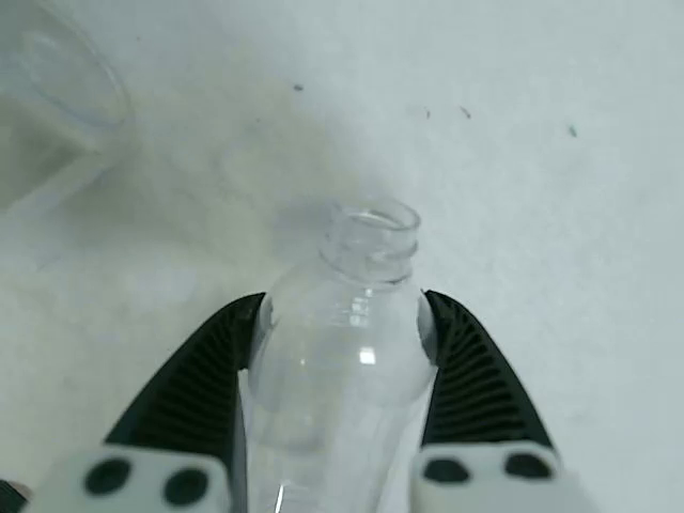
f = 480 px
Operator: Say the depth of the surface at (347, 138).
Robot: Approximately 0.13 metres.
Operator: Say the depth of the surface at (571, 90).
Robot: Approximately 0.12 metres.
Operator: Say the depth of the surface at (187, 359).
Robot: Approximately 0.10 metres.
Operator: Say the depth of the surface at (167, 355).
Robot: Approximately 0.15 metres.
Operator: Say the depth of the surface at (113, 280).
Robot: Approximately 0.14 metres.
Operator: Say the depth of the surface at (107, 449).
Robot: Approximately 0.08 metres.
